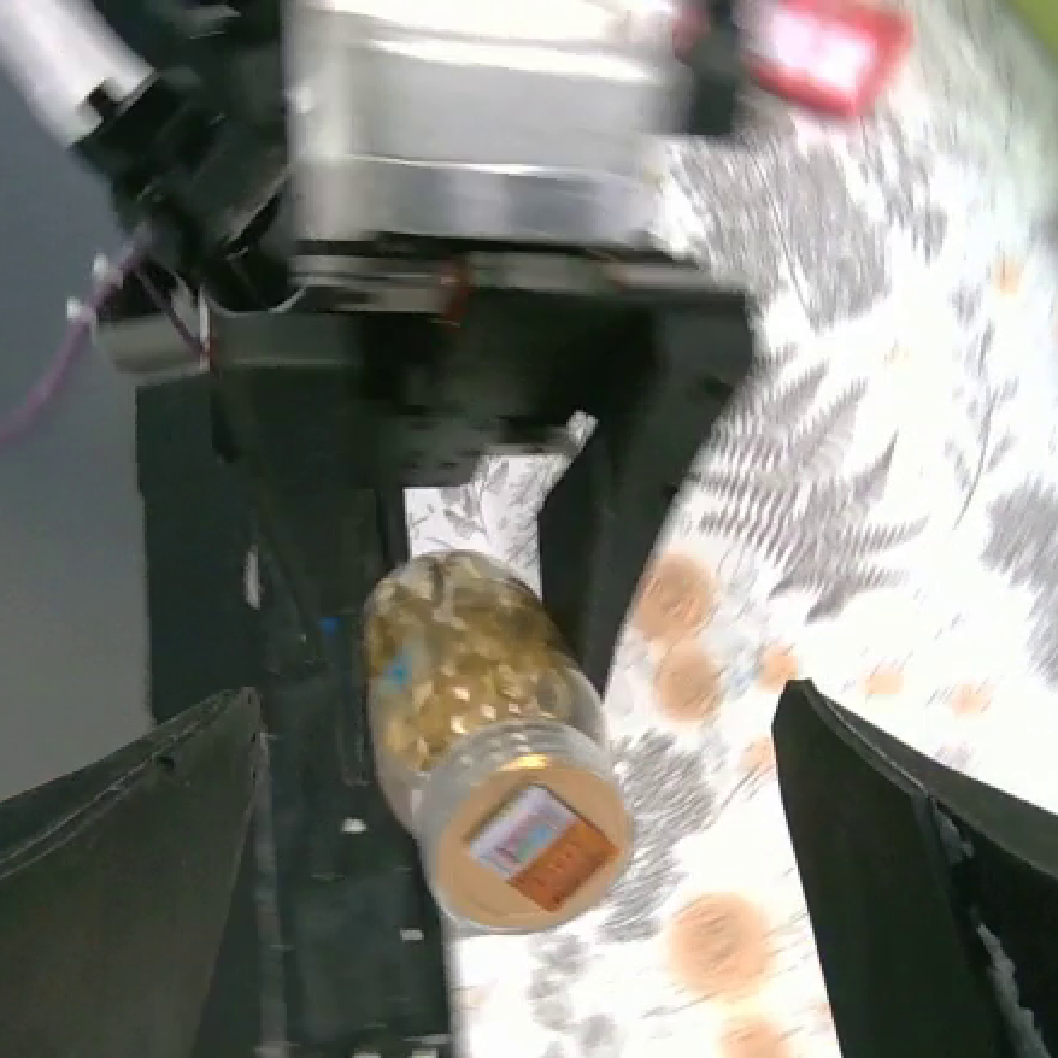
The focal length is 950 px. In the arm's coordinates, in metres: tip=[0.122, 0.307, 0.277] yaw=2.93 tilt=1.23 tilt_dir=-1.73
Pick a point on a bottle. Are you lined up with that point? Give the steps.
Bottle: pixel (492, 765)
Going straight down, the gripper lands at: (546, 744)
Error right in the picture ~ -0.009 m
Error up in the picture ~ -0.004 m
Picture right, in the arm's axes = (cos(yaw), sin(yaw)) = (cos(2.93), sin(2.93)) = (-0.978, 0.210)
Picture up, in the arm's axes = (-sin(yaw), cos(yaw)) = (-0.210, -0.978)
Move = error right * picture right + error up * picture up = -0.009 * (-0.978, 0.210) + (-0.004) * (-0.210, -0.978) = (0.010, 0.002) m
Target = tip + move = (0.122, 0.307) + (0.010, 0.002) = (0.132, 0.309) m
Length of the move = sqrt(0.010**2 + 0.002**2) = 0.010 m
Lined up (within 0.02 m)? 0.010 < 0.02, so yes
